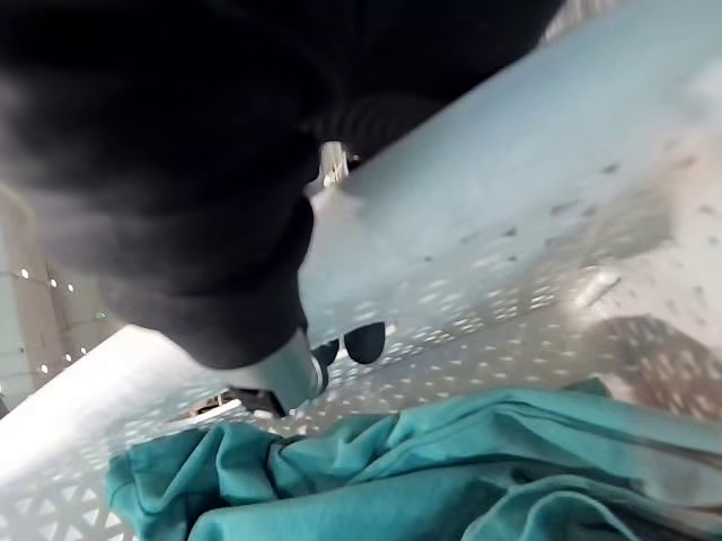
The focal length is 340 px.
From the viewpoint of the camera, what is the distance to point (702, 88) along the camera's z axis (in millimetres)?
57

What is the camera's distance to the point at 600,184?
0.244 ft

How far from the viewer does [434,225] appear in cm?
7.5

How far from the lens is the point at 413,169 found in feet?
0.226

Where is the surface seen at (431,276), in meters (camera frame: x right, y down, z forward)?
(0.022, -0.002, 0.095)

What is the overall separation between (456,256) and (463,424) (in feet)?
0.353

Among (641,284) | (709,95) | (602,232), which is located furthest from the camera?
(641,284)

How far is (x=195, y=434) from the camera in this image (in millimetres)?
188

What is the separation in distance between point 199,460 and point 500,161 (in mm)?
192

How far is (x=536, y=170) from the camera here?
0.067m

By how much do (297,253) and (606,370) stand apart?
0.220 metres

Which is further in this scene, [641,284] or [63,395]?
[641,284]

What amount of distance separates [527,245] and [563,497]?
10.3 cm

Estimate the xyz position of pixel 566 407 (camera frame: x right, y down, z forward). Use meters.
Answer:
(0.096, 0.055, 0.151)

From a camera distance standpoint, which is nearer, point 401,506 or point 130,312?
point 130,312

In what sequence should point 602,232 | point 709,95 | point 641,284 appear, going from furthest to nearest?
point 641,284
point 602,232
point 709,95

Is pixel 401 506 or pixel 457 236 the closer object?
pixel 457 236

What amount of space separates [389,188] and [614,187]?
2.10 inches

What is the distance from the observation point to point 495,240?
8.5 centimetres

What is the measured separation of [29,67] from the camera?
34mm

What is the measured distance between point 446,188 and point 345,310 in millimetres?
44

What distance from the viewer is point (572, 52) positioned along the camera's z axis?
0.055 metres

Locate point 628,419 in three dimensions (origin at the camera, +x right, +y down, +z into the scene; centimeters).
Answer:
(11.6, 5.7, 14.1)
